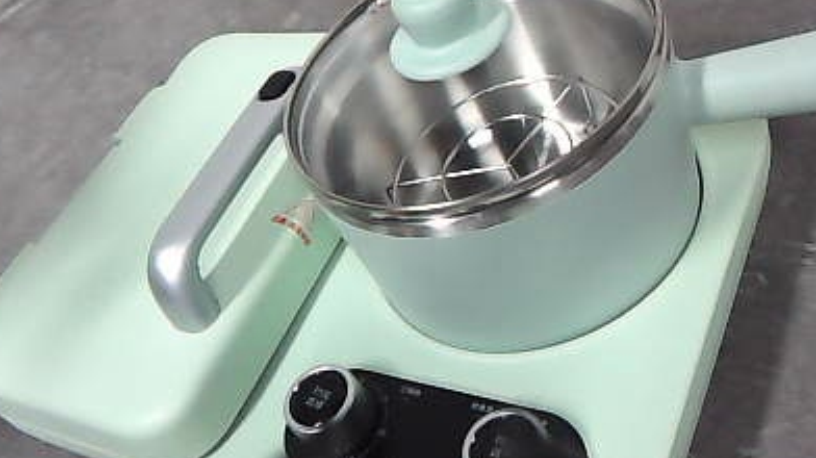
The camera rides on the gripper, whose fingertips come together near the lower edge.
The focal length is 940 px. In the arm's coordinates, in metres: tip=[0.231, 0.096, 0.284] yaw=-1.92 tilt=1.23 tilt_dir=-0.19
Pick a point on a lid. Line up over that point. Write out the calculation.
Lid: at (444, 84)
Going straight down, the gripper lands: below the image
Error right in the image ≈ -0.034 m
Error up in the image ≈ 0.241 m
Image right, in the arm's axes = (cos(yaw), sin(yaw)) = (cos(-1.92), sin(-1.92)) = (-0.342, -0.940)
Image up, in the arm's axes = (-sin(yaw), cos(yaw)) = (0.940, -0.342)
Move = error right * image right + error up * image up = -0.034 * (-0.342, -0.940) + 0.241 * (0.940, -0.342) = (0.238, -0.050) m
Target = tip + move = (0.231, 0.096) + (0.238, -0.050) = (0.469, 0.046) m
Length of the move = sqrt(0.238^2 + (-0.050)^2) = 0.243 m
Lined up before the move (within 0.02 m)? 0.243 >= 0.02, so no
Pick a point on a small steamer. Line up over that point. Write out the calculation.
Small steamer: at (531, 198)
Going straight down, the gripper lands: below the image
Error right in the image ≈ -0.007 m
Error up in the image ≈ 0.171 m
Image right, in the arm's axes = (cos(yaw), sin(yaw)) = (cos(-1.92), sin(-1.92)) = (-0.342, -0.940)
Image up, in the arm's axes = (-sin(yaw), cos(yaw)) = (0.940, -0.342)
Move = error right * image right + error up * image up = -0.007 * (-0.342, -0.940) + 0.171 * (0.940, -0.342) = (0.163, -0.052) m
Target = tip + move = (0.231, 0.096) + (0.163, -0.052) = (0.394, 0.044) m
Length of the move = sqrt(0.163^2 + (-0.052)^2) = 0.171 m
Lined up before the move (within 0.02 m)? 0.171 >= 0.02, so no
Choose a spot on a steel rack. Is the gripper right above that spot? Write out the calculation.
Steel rack: at (479, 150)
Going straight down, the gripper lands: below the image
Error right in the image ≈ -0.027 m
Error up in the image ≈ 0.218 m
Image right, in the arm's axes = (cos(yaw), sin(yaw)) = (cos(-1.92), sin(-1.92)) = (-0.342, -0.940)
Image up, in the arm's axes = (-sin(yaw), cos(yaw)) = (0.940, -0.342)
Move = error right * image right + error up * image up = -0.027 * (-0.342, -0.940) + 0.218 * (0.940, -0.342) = (0.214, -0.049) m
Target = tip + move = (0.231, 0.096) + (0.214, -0.049) = (0.445, 0.047) m
Length of the move = sqrt(0.214^2 + (-0.049)^2) = 0.220 m
Lined up (within 0.02 m)? 0.220 >= 0.02, so no
